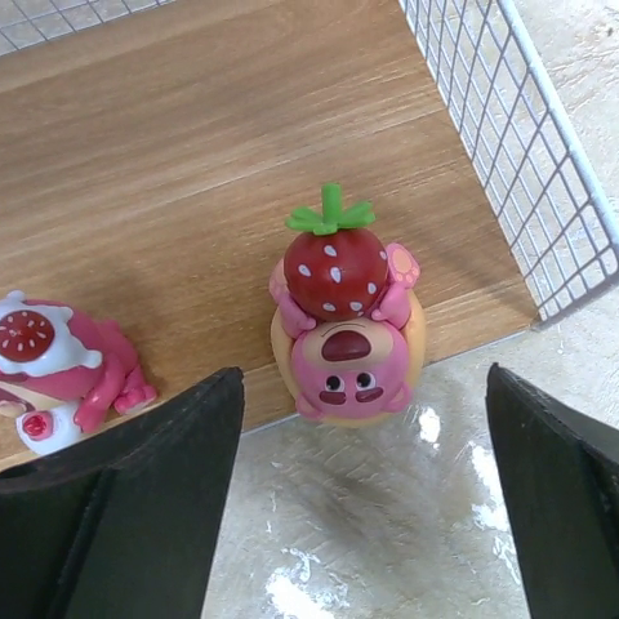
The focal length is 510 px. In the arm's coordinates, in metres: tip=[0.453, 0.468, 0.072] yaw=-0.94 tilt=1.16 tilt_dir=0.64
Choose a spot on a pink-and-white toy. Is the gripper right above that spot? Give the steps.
Pink-and-white toy: pixel (54, 368)
Spot straight below the gripper: (362, 378)
Error right in the picture ≈ -0.084 m
Error up in the picture ≈ 0.001 m
Picture right, in the arm's axes = (cos(yaw), sin(yaw)) = (cos(-0.94), sin(-0.94)) = (0.590, -0.808)
Picture up, in the arm's axes = (-sin(yaw), cos(yaw)) = (0.808, 0.590)
Move = error right × picture right + error up × picture up = -0.084 × (0.590, -0.808) + 0.001 × (0.808, 0.590) = (-0.049, 0.068) m
Goal = tip + move = (0.453, 0.468) + (-0.049, 0.068) = (0.404, 0.536) m
Length of the move = √((-0.049)² + 0.068²) = 0.084 m
Lined up (within 0.02 m)? 0.084 ≥ 0.02, so no
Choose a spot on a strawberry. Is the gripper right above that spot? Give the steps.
Strawberry: pixel (335, 265)
Spot straight below the gripper: (362, 378)
Error right in the picture ≈ -0.006 m
Error up in the picture ≈ 0.026 m
Picture right, in the arm's axes = (cos(yaw), sin(yaw)) = (cos(-0.94), sin(-0.94)) = (0.590, -0.808)
Picture up, in the arm's axes = (-sin(yaw), cos(yaw)) = (0.808, 0.590)
Move = error right × picture right + error up × picture up = -0.006 × (0.590, -0.808) + 0.026 × (0.808, 0.590) = (0.017, 0.020) m
Goal = tip + move = (0.453, 0.468) + (0.017, 0.020) = (0.470, 0.488) m
Length of the move = √(0.017² + 0.020²) = 0.026 m
Lined up (within 0.02 m)? 0.026 ≥ 0.02, so no
